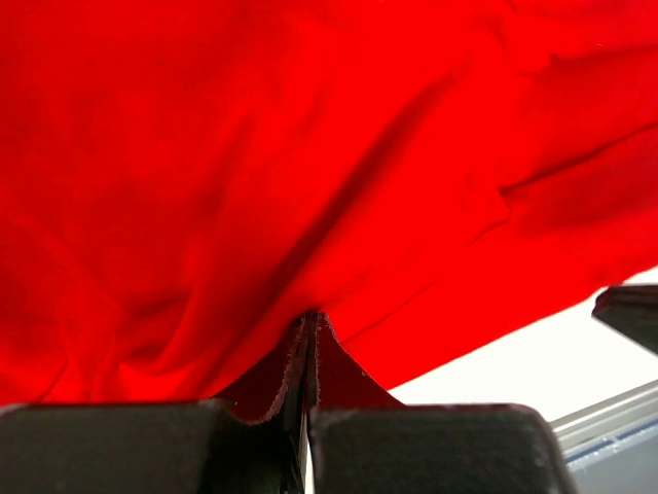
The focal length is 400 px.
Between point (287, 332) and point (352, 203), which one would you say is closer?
point (287, 332)

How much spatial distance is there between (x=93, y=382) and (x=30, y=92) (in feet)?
0.337

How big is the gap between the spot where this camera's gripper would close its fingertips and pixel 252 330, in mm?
26

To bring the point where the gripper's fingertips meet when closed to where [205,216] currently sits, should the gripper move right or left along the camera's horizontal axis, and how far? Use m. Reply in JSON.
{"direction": "left", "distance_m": 0.034}

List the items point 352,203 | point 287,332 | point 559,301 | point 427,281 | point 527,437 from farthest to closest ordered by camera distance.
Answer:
point 559,301 > point 427,281 > point 352,203 > point 287,332 > point 527,437

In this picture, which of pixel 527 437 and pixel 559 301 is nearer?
pixel 527 437

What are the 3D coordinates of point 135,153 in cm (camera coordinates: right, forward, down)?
(-5.7, 11.4, -2.8)

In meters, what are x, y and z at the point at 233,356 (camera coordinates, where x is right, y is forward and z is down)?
(-0.041, 0.159, 0.042)

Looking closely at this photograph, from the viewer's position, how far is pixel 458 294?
0.624ft

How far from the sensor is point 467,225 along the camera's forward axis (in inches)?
6.58

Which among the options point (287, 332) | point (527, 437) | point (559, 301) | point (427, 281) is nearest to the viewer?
point (527, 437)

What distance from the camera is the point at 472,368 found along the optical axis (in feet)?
0.794

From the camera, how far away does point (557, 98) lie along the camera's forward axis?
15.7 cm

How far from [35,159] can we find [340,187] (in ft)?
0.291

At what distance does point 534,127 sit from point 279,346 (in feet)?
0.434

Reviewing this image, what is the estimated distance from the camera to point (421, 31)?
0.403 ft

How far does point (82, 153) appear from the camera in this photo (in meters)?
0.110

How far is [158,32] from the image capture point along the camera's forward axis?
0.102m

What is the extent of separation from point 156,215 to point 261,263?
38 mm

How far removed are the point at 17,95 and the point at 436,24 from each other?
11.8cm

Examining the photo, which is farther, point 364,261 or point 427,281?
point 427,281

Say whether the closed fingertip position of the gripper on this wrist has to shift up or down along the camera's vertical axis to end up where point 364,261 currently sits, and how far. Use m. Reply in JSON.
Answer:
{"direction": "up", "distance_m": 0.020}

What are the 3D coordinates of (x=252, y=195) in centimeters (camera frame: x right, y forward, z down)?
(-2.7, 12.9, -1.8)

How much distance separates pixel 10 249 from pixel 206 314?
0.062 metres

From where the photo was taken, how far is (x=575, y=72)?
153 mm

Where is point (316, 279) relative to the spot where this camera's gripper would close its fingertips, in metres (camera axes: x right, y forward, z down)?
(0.001, 0.001, -0.014)

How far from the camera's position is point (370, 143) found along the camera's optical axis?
134 mm
